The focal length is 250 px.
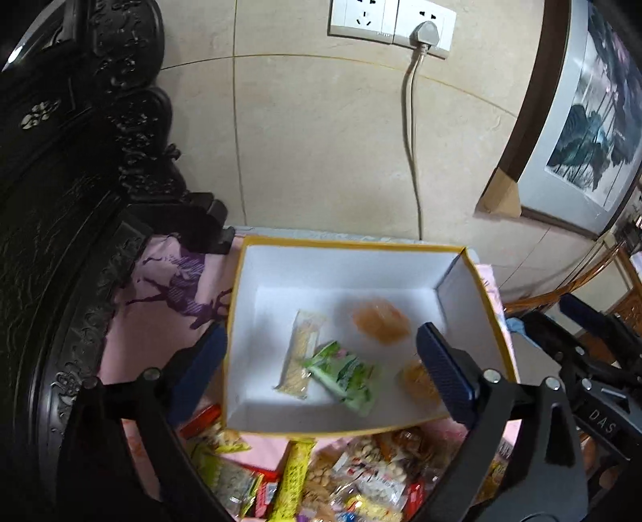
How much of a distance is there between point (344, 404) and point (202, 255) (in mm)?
348

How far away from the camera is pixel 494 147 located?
0.332 meters

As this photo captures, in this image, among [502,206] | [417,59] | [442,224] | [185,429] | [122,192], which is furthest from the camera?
[442,224]

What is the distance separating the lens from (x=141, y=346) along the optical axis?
28.8cm

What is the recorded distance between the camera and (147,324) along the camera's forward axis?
0.315 metres

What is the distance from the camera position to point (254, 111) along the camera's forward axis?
1.027ft

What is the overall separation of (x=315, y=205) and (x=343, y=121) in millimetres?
169

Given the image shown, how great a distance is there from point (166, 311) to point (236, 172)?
0.263 meters

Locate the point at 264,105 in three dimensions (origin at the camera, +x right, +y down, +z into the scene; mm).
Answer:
(-82, -220, 306)

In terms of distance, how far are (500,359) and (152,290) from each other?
53.8 centimetres

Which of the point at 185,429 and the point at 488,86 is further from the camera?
the point at 488,86

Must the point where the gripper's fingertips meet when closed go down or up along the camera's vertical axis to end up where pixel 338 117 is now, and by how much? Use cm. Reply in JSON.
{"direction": "up", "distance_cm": 23.8}

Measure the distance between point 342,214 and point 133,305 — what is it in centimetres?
42.5

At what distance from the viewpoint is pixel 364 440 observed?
0.792 feet

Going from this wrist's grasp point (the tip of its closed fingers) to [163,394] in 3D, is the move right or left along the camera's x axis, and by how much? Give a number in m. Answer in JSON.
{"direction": "left", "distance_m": 0.053}

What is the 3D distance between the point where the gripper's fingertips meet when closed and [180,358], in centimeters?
7.5

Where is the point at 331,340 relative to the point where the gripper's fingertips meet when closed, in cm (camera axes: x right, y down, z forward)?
(1.6, 8.7, 21.1)

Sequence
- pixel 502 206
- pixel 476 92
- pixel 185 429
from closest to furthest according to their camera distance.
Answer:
pixel 185 429 → pixel 476 92 → pixel 502 206

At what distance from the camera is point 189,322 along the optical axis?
333 mm

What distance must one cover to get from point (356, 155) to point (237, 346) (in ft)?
1.064

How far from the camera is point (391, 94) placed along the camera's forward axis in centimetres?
29.0

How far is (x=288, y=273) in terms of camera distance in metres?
0.360

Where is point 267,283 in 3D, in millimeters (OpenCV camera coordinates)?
(-83, 44, 380)

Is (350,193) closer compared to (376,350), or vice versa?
(376,350)

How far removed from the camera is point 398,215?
0.466m

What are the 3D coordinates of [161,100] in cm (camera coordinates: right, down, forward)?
(-19.7, -19.3, 21.3)

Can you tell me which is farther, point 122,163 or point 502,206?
point 502,206
